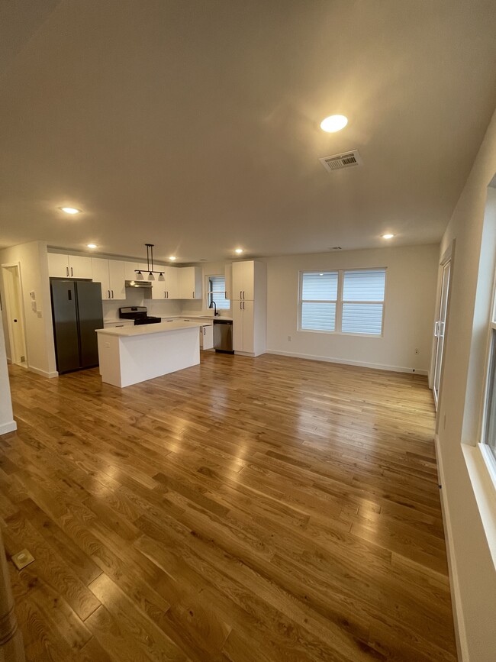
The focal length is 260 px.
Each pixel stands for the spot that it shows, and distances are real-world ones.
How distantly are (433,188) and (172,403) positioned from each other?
147 inches

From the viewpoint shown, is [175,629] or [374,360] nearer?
[175,629]

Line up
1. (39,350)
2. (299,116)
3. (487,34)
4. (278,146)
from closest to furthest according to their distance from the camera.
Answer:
(487,34) → (299,116) → (278,146) → (39,350)

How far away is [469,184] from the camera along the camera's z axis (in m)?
1.97

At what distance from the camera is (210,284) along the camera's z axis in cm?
780

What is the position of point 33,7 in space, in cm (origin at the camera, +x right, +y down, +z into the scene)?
(-59, -88, 72)

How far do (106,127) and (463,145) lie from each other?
2.15 metres

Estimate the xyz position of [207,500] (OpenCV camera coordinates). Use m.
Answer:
(-0.29, 1.23, 1.92)

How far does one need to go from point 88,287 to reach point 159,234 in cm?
233

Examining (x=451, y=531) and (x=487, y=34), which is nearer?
(x=487, y=34)

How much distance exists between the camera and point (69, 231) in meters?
3.95

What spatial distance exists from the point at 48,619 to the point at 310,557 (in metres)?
1.31

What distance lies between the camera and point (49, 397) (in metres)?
3.84

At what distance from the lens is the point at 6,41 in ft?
2.65

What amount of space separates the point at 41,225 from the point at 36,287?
1649 millimetres

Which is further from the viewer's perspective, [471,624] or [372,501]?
[372,501]

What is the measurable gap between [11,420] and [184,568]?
106 inches

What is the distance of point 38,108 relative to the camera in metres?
1.34

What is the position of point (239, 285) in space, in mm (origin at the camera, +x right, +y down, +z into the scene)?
(-195, -1097, 6438)

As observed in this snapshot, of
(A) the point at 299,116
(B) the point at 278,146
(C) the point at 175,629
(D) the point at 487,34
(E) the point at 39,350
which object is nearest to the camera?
(D) the point at 487,34

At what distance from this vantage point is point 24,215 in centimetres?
312

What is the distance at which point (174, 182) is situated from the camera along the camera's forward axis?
223cm

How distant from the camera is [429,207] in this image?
9.19 ft
